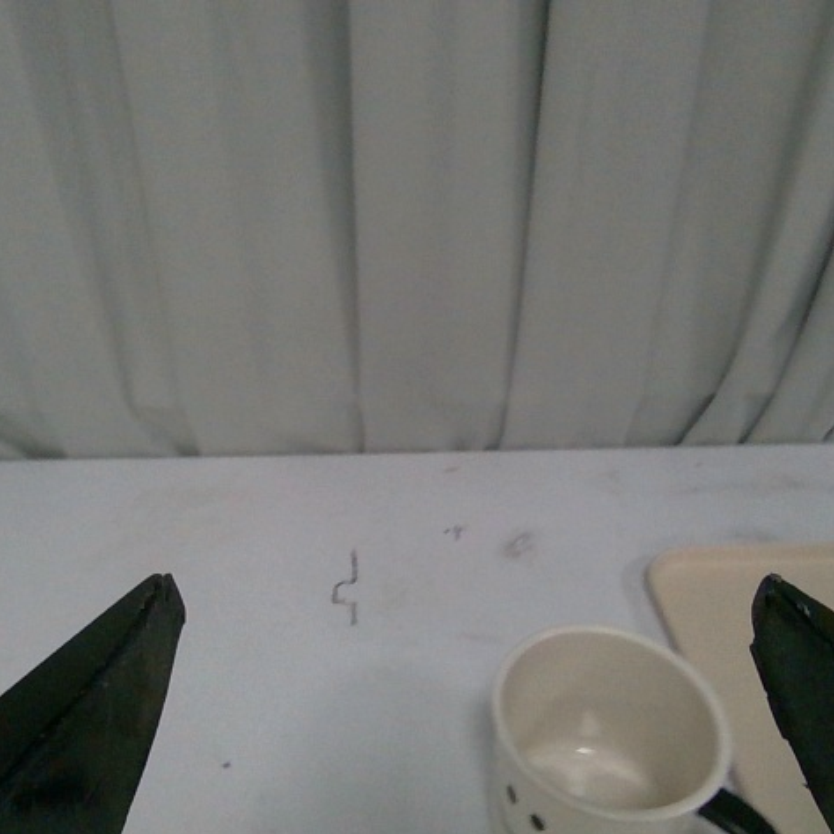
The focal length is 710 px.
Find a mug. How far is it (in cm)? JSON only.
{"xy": [611, 755], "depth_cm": 36.4}
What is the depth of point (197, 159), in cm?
44.6
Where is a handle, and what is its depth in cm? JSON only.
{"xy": [725, 810], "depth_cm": 27.6}
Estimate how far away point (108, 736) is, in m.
0.08
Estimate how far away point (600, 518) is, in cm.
53.3
